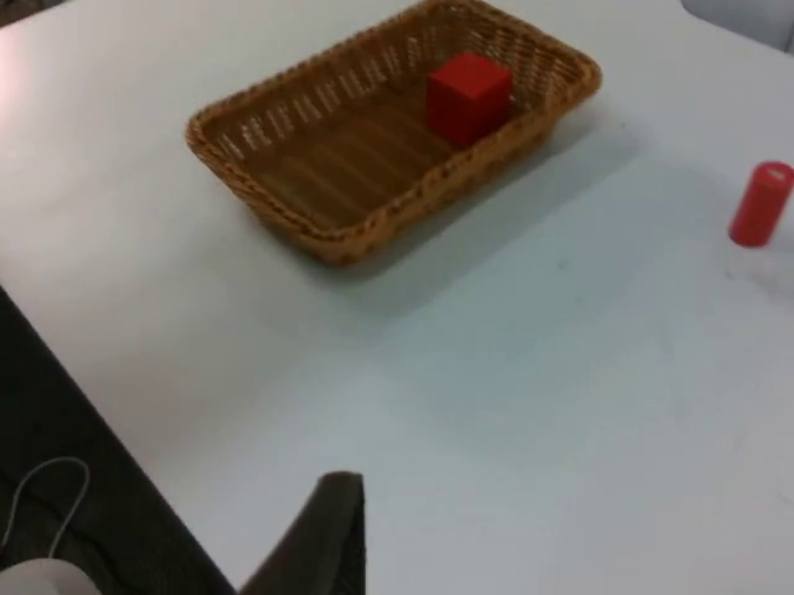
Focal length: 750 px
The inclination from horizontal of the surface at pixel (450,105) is 89 degrees.
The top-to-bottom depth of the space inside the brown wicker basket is 0.052m.
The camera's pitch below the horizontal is 48 degrees.
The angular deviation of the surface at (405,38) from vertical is 12 degrees.
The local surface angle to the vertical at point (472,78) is 89 degrees.
